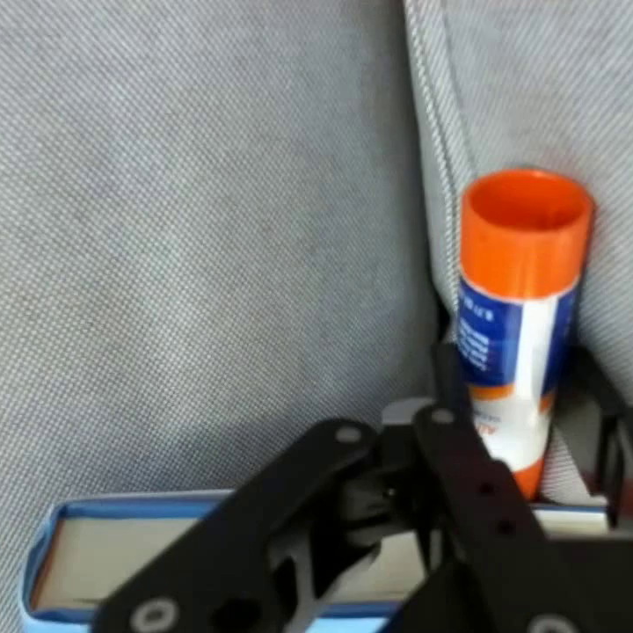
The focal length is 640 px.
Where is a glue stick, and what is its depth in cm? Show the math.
Location: (520, 335)
Endpoints: (455, 318), (568, 341)
Size in the image = sqrt((568 - 455)**2 + (341 - 318)**2) = 115 px
Real size ~ 2.6 cm
Distance = focal length * real size / size in the image = 640 * 2.6 / 115 = 14.5 cm
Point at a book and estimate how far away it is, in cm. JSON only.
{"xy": [112, 555], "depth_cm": 14.5}
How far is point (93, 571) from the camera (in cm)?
14.3
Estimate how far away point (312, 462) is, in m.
0.11
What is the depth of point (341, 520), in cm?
11.7
